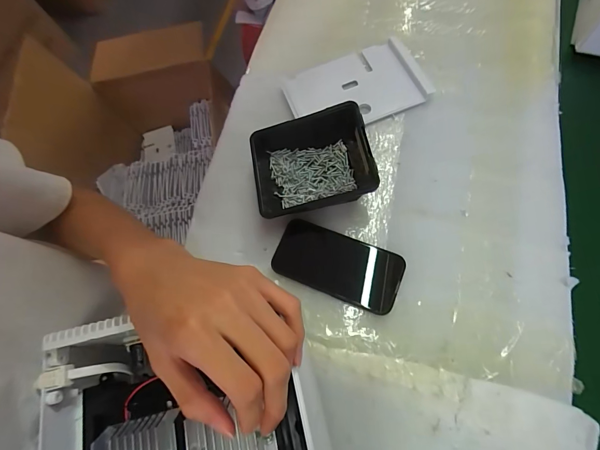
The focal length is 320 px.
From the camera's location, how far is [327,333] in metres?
0.37

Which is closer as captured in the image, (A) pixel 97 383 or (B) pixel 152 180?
(A) pixel 97 383

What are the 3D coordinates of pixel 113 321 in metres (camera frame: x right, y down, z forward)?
(-0.144, 0.074, 0.250)

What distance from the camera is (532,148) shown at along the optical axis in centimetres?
42.2

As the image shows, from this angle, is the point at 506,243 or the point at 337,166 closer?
the point at 506,243

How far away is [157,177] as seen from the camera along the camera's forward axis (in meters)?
1.14

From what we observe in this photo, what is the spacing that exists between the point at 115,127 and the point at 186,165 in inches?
15.62

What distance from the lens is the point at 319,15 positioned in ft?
1.80

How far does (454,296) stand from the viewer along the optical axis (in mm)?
374

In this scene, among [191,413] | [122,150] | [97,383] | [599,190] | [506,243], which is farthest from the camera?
[122,150]

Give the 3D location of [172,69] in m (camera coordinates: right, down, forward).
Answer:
(-0.424, -0.516, 1.078)

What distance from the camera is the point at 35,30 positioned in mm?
1352

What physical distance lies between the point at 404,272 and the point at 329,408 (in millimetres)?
170

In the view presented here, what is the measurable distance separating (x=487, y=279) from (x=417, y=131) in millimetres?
215

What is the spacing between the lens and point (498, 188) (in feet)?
1.34

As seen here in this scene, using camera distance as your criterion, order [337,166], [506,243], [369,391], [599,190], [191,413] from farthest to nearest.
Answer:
[599,190] > [337,166] > [506,243] > [369,391] > [191,413]

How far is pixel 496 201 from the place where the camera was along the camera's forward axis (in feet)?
1.32

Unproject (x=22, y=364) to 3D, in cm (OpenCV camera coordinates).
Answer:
(-24.3, 12.1, 28.3)

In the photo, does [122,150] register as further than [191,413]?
Yes

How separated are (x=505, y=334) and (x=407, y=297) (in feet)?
0.34

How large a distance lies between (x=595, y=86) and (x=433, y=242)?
13.02 inches

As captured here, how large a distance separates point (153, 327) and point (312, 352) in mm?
209

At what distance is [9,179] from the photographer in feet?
0.92
